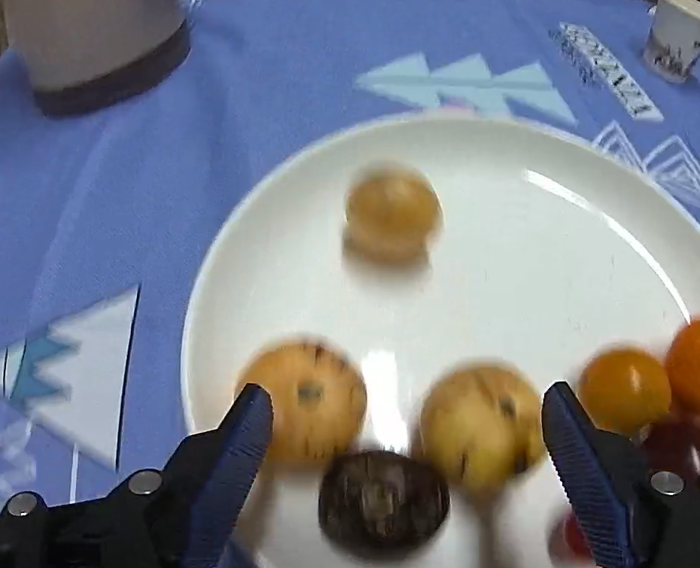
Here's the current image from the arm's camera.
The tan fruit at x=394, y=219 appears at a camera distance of 186 mm.
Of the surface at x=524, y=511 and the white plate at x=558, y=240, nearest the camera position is the surface at x=524, y=511.
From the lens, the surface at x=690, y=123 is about 306 mm away.
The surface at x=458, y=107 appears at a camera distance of 301 mm.
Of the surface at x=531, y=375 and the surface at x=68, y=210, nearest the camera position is the surface at x=531, y=375.
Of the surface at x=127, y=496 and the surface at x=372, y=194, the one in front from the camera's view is the surface at x=127, y=496.
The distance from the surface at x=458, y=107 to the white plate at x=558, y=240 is 132 mm.
